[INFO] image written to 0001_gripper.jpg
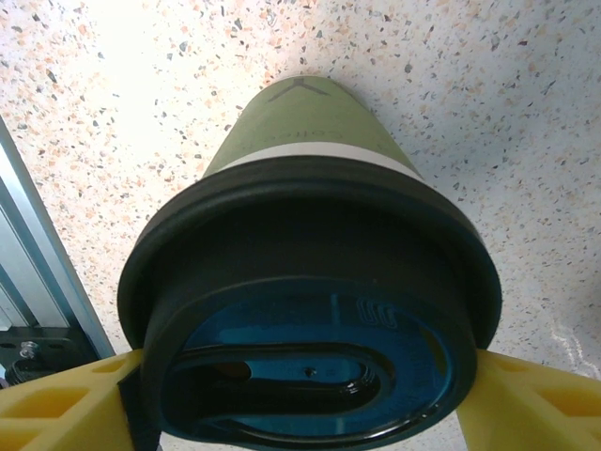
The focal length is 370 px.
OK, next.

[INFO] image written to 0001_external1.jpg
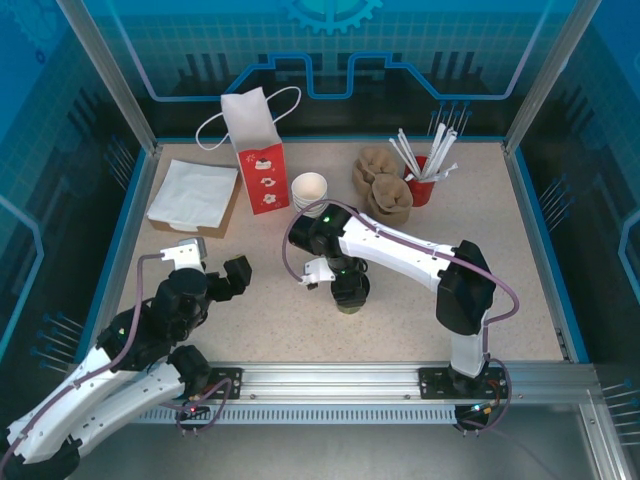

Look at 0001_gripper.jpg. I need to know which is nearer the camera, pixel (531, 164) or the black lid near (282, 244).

black lid near (282, 244)

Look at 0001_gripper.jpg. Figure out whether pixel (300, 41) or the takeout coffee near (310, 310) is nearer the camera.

takeout coffee near (310, 310)

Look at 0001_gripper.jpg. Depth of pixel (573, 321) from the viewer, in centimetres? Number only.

27.3

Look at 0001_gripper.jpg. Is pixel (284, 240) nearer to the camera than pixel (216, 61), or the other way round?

pixel (284, 240)

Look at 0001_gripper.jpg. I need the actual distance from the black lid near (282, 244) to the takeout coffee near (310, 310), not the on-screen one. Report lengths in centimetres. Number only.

1.4

